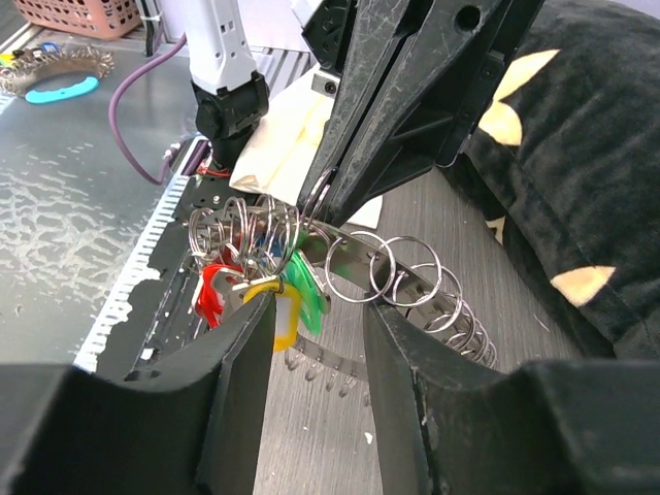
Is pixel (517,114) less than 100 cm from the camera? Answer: yep
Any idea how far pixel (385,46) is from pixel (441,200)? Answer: ~46.5 cm
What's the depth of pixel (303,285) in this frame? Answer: ~14.2 cm
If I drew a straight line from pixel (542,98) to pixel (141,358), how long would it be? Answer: ~51.0 cm
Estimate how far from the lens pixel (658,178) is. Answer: ~34.4 cm
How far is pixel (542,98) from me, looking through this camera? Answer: ~42.2 cm
